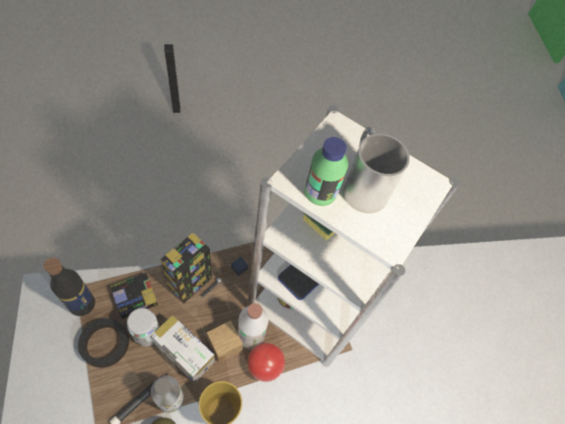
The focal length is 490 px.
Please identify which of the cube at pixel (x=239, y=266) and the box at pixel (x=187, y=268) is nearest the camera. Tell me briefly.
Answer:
the box
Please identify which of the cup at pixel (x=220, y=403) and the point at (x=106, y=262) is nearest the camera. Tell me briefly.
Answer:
the cup at pixel (x=220, y=403)
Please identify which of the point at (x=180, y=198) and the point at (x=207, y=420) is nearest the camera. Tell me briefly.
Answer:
the point at (x=207, y=420)
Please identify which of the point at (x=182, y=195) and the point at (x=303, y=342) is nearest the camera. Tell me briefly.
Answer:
the point at (x=303, y=342)
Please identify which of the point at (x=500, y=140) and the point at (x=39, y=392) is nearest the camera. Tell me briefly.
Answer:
the point at (x=39, y=392)
